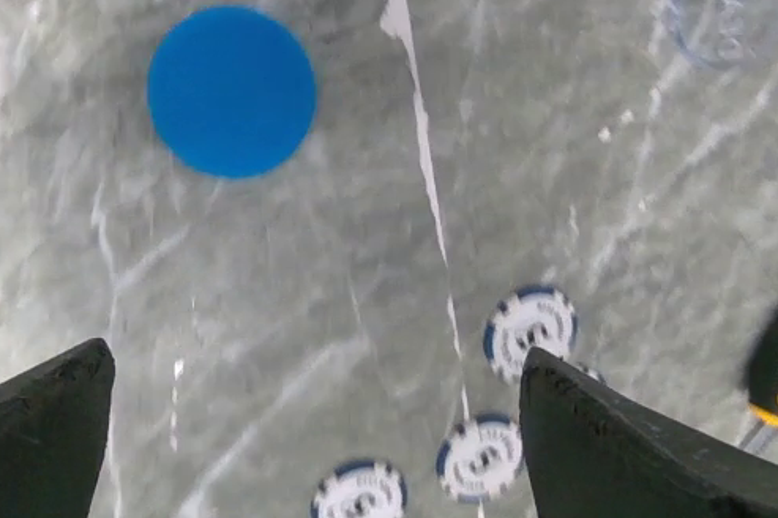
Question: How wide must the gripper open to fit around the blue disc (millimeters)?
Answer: 51

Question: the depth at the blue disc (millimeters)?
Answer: 203

